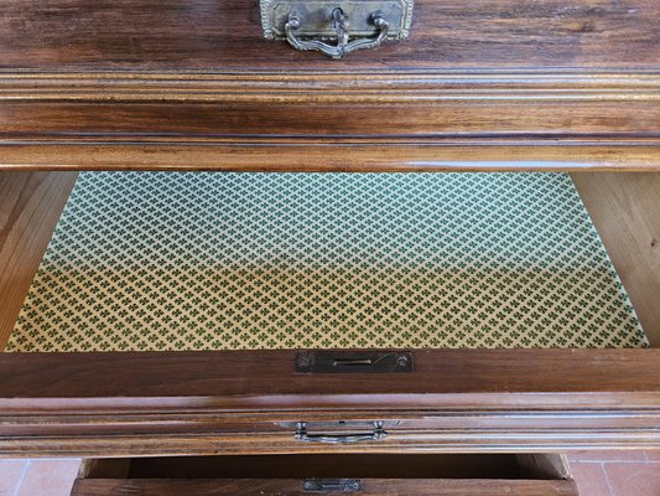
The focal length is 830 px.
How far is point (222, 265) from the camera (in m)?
0.862
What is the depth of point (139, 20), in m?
0.651
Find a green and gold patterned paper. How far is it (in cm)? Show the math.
Location: (325, 267)
Edge pixels: (42, 262), (612, 267)
Size in pixels = √((612 - 42)² + (267 - 262)²) = 570 px
Real size ≈ 58.9 cm
Depth = focal length × real size / size in pixels = 830 × 58.9 / 570 = 85.8 cm
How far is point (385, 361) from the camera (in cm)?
72.5
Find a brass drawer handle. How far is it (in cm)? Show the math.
Location: (341, 35)
Edge pixels: (286, 36), (386, 34)
Size in pixels = √((386 - 286)² + (36 - 34)²) = 100 px
Real size ≈ 7.7 cm
Depth = focal length × real size / size in pixels = 830 × 7.7 / 100 = 63.9 cm
